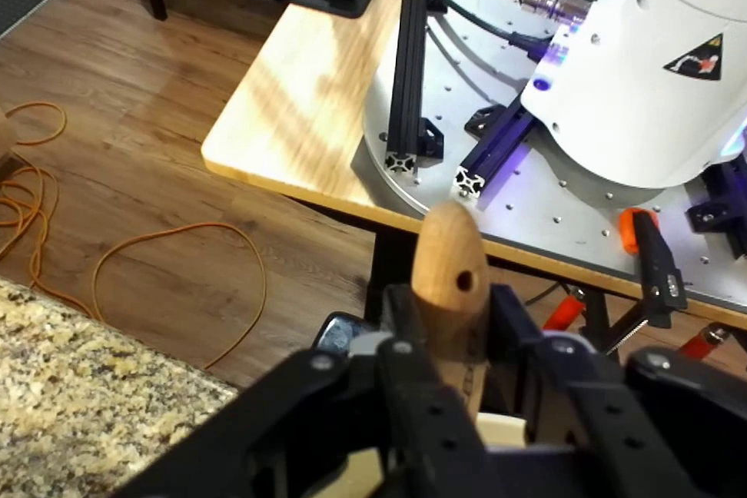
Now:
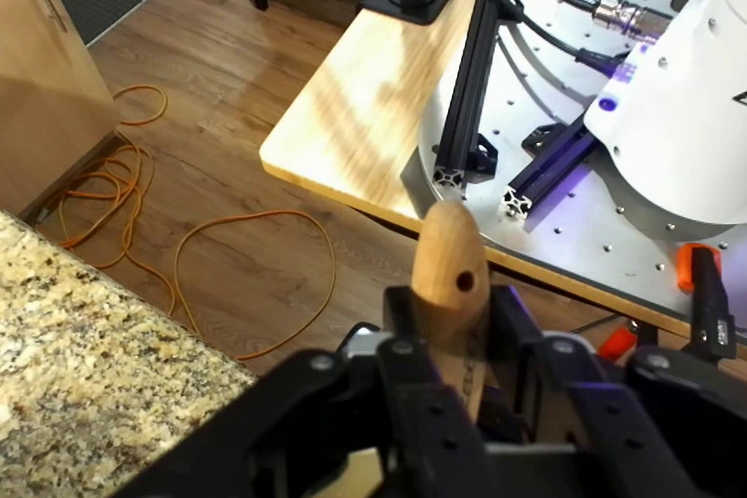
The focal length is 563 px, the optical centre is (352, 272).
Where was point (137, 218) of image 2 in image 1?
[45, 244]
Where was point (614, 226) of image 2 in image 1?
[559, 198]
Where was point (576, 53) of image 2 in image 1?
[509, 37]
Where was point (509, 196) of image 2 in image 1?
[461, 176]
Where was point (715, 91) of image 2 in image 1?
[647, 61]
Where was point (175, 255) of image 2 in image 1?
[92, 279]
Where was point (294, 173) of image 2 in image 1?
[241, 170]
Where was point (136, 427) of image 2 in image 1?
[99, 452]
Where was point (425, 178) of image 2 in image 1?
[376, 166]
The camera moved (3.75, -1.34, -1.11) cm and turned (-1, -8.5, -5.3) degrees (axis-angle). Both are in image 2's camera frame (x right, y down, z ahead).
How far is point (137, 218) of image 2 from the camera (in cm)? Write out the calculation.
In image 1: (45, 244)
Lens distortion: small
Corrected for the turn = (45, 244) rotated by (1, 8.5, 5.3) degrees = (149, 214)
Shift in x = 149 − 137 = 12 px
Pixels from centre = 149 − 352 = -203 px
Depth = (focal length × move right − pixels from centre × move ahead) ÷ shift = (563 × 3.75 − (-203) × (-1.11)) ÷ 12 = (2111.25 − 225.33) ÷ 12 = 1885.92 ÷ 12 = 157.2 cm
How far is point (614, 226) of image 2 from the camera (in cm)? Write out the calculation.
In image 1: (559, 198)
Lens distortion: small
Corrected for the turn = (559, 198) rotated by (1, 8.5, 5.3) degrees = (668, 207)
Shift in x = 668 − 614 = 54 px
Pixels from centre = 668 − 352 = 316 px
Depth = (focal length × move right − pixels from centre × move ahead) ÷ shift = (563 × 3.75 − 316 × (-1.11)) ÷ 54 = (2111.25 − (-350.76)) ÷ 54 = 2462.01 ÷ 54 = 45.6 cm
